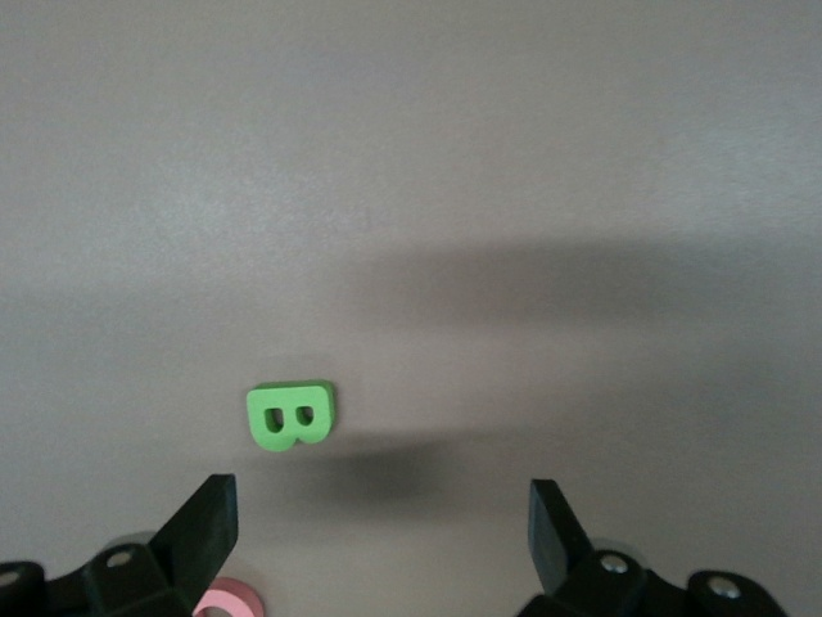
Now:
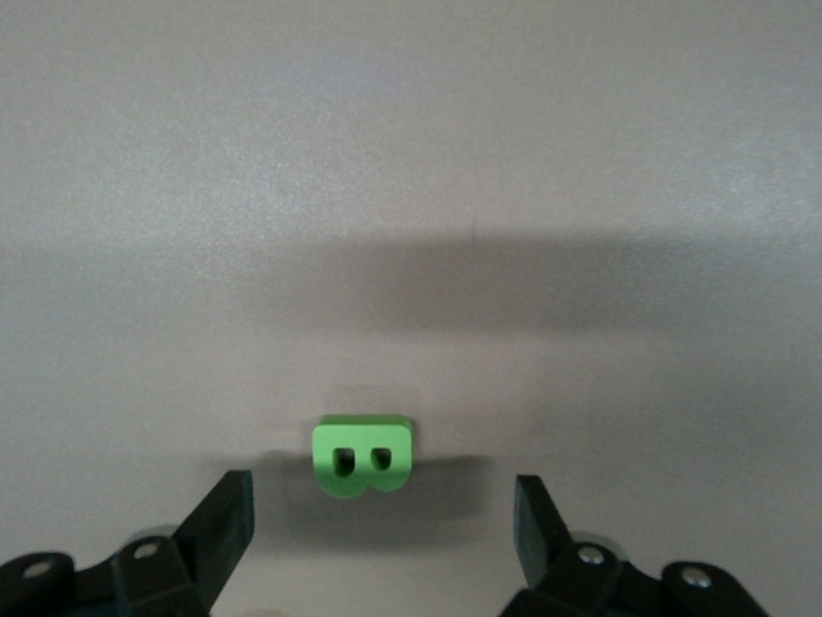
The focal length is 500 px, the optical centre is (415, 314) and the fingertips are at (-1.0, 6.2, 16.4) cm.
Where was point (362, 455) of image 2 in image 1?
[289, 413]
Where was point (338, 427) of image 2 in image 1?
[266, 390]
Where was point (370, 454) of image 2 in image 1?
[295, 412]
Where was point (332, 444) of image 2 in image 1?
[262, 405]
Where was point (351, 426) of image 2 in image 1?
[277, 389]
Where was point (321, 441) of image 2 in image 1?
[254, 403]
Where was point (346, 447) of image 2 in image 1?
[275, 407]
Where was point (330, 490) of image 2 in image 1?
[265, 444]
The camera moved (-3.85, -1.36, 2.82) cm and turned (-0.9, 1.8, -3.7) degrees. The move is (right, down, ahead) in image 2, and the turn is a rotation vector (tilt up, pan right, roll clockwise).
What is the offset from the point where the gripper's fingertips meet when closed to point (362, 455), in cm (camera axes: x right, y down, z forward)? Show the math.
Match in image 1: (289, 413)
Lens distortion: small
Corrected for the turn = (289, 413) rotated by (0.9, -1.8, 3.7) degrees = (267, 397)
Shift in x = 267 - 362 = -95 px
Pixels from centre = 267 - 415 = -148 px
Depth = (focal length * move right - pixels from centre * move ahead) / shift = (500 * (-3.85) - (-148) * 2.82) / (-95) = (-1925 - (-417.36)) / (-95) = -1507.64 / (-95) = 15.9 cm
Right of the camera = (x - centre x) * depth / focal length = (362 - 415) * 15.9 / 500 = -1.7 cm
Down from the camera = (y - centre y) * depth / focal length = (455 - 314) * 15.9 / 500 = 4.5 cm
From the fingertips = (right, down, depth) - fingertips = (-1.7, 4.5, 15.9) - (-1.0, 6.2, 16.4) = (-0.7, -1.7, -0.5) cm
Would the fingertips close on that exact spot? maybe
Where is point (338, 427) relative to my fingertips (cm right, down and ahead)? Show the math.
Match in image 1: (266, 390)
Lens distortion: small
Corrected for the turn = (266, 390) rotated by (0.9, -1.8, 3.7) degrees = (245, 372)
Shift in x = 245 - 338 = -93 px
Pixels from centre = 245 - 415 = -170 px
Depth = (focal length * move right - pixels from centre * move ahead) / shift = (500 * (-3.85) - (-170) * 2.82) / (-93) = (-1925 - (-479.4)) / (-93) = -1445.6 / (-93) = 15.5 cm
Right of the camera = (x - centre x) * depth / focal length = (338 - 415) * 15.5 / 500 = -2.4 cm
Down from the camera = (y - centre y) * depth / focal length = (427 - 314) * 15.5 / 500 = 3.5 cm
From the fingertips = (right, down, depth) - fingertips = (-2.4, 3.5, 15.5) - (-1.0, 6.2, 16.4) = (-1.4, -2.7, -0.9) cm
Would the fingertips close on that exact spot? no
